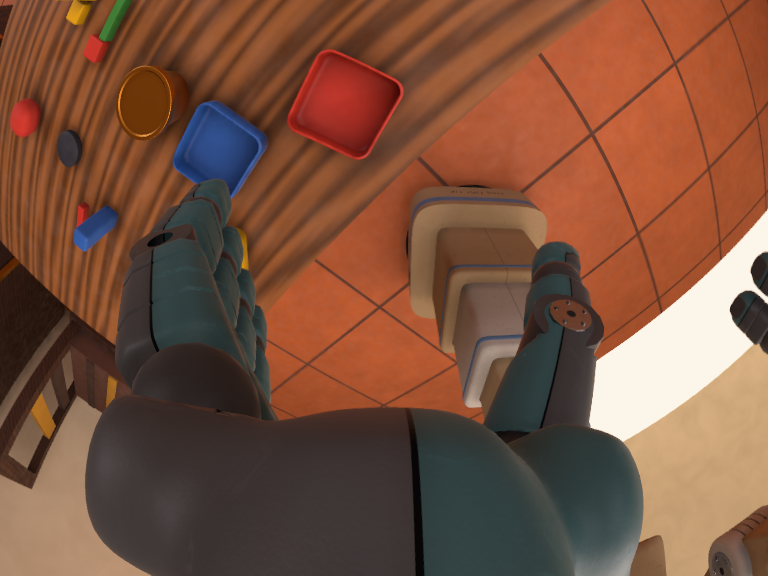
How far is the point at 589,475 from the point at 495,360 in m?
0.706

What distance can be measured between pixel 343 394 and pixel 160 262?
2057mm

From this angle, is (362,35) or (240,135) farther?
(240,135)

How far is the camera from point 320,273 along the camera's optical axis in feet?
4.669

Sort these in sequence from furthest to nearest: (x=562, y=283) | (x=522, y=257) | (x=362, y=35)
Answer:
1. (x=522, y=257)
2. (x=362, y=35)
3. (x=562, y=283)

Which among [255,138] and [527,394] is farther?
[255,138]

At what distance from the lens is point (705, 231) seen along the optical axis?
1.195m

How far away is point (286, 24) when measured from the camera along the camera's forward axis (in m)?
0.253

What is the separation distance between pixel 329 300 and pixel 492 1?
1389mm

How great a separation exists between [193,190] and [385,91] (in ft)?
0.841

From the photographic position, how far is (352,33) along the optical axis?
263mm

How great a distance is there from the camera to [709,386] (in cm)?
226.6

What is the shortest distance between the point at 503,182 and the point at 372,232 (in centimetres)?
56.8

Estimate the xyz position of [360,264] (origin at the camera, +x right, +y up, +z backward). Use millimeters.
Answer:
(-102, 102, -1393)

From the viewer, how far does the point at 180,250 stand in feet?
0.250

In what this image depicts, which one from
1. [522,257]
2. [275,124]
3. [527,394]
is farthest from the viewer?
[522,257]

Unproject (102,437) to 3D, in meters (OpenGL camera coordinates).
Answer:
(-0.038, -0.020, -0.028)

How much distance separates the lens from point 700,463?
6.213ft

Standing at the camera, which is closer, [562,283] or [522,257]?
[562,283]

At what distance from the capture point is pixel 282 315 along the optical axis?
158.1 centimetres

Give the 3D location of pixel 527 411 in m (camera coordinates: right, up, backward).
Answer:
(0.040, -0.035, -0.079)

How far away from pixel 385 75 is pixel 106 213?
0.454 m

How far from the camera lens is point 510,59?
27.3 centimetres
